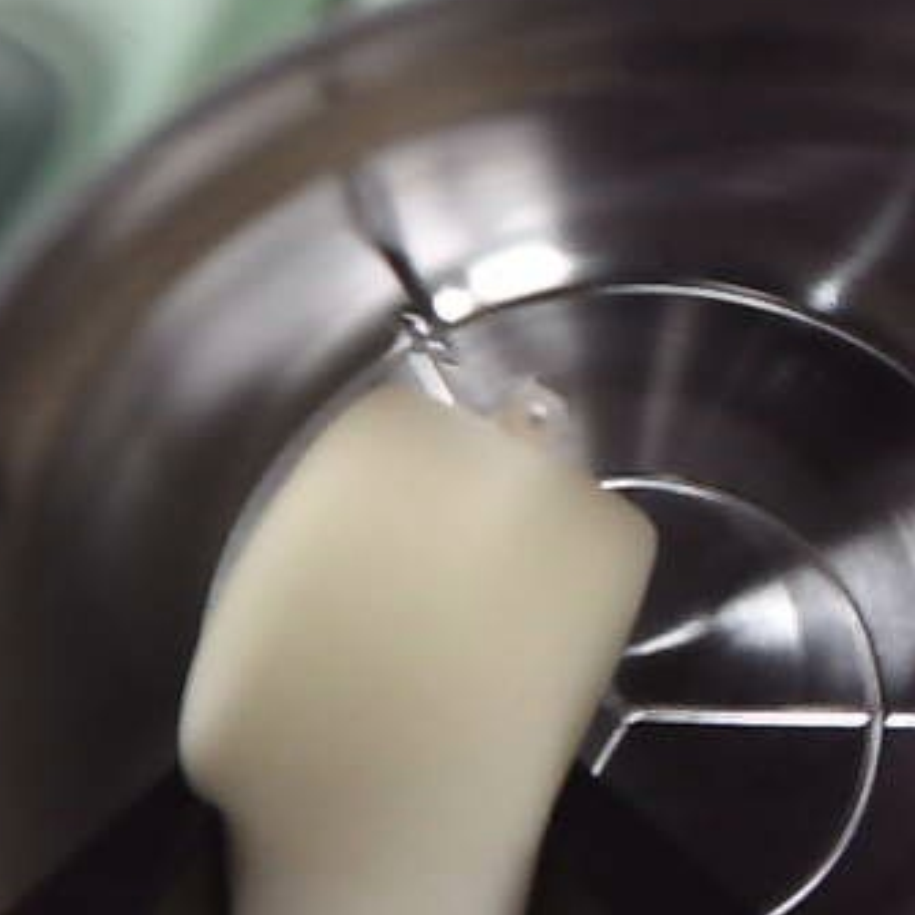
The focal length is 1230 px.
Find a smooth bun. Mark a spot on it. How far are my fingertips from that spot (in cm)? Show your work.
Where the fingertips would meet: at (381, 773), depth ≈ 12.3 cm
Smooth bun: at (408, 730), depth ≈ 9.5 cm
Forward = object depth - fingertip depth = 9.5 - 12.3 = -2.8 cm
Right of the fingertips ≈ 0.2 cm
Down from the fingertips ≈ -1.0 cm
Distance = sqrt(forward^2 + right^2 + down^2) = sqrt((-2.8)^2 + 0.2^2 + (-1.0)^2) = 3.0 cm
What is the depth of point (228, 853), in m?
0.099
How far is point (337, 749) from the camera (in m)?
0.095
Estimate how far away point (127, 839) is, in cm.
9.7
